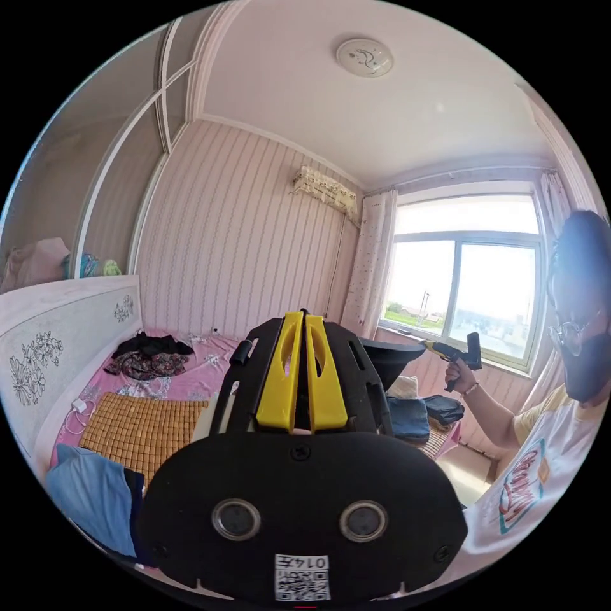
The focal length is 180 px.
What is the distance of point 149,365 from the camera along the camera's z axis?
880mm

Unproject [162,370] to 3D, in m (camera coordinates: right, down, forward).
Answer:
(-0.950, 0.383, 0.915)

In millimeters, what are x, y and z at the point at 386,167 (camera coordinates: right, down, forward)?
(1178, -2125, 1984)

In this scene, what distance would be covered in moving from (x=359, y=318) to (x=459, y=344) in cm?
136.3

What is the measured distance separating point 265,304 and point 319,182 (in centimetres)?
177.3

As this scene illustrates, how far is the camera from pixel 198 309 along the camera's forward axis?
1.78m

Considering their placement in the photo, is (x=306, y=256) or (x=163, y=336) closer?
(x=163, y=336)

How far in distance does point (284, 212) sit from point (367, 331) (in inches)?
73.81

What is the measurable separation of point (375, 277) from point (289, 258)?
119.3 centimetres

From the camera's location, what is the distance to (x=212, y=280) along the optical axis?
1.81 meters

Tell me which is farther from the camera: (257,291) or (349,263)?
(349,263)

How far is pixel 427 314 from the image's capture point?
195.7 cm

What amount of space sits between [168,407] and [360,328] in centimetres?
229.9

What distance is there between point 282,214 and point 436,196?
216.6 cm

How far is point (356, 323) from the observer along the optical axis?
253.2 cm

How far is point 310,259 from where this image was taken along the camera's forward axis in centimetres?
237.6

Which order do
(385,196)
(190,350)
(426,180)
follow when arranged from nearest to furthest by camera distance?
1. (190,350)
2. (426,180)
3. (385,196)

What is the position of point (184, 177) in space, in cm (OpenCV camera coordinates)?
(-136.2, -148.3, 136.6)

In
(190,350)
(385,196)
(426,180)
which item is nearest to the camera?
(190,350)

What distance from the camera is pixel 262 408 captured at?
6.3cm

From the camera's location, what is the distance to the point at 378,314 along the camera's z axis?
7.474 feet

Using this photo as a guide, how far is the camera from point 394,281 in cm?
244.4
